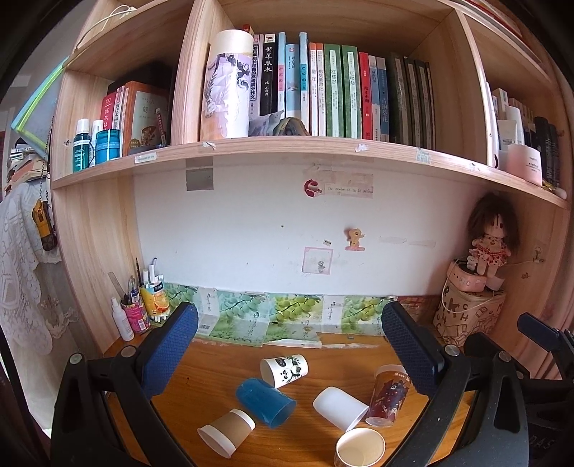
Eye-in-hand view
How far from the camera would you say the dark red printed cup seen at 389,399 is, in metres?

0.281

Quick one: depth of the plain white cup seen at 340,408, in metres?

0.289

Say the depth of the blue plastic cup seen at 264,401. I need it in metres.

0.303

Taking the bookshelf seen at 287,151 as the closer one, how much farther is the spot at 387,399, in metres?

0.080

Depth of the spot at 191,170 from the viewer, in metres?

0.509

How far is the spot at 309,385 from where the picture was taken, in metres?

0.395

Who is nearer to the camera, the spot at 356,304 or the wooden desk seen at 201,366?

wooden desk seen at 201,366

How do the spot at 176,325 and the panda-print paper cup seen at 284,370 compare, which is closer to the camera?

spot at 176,325

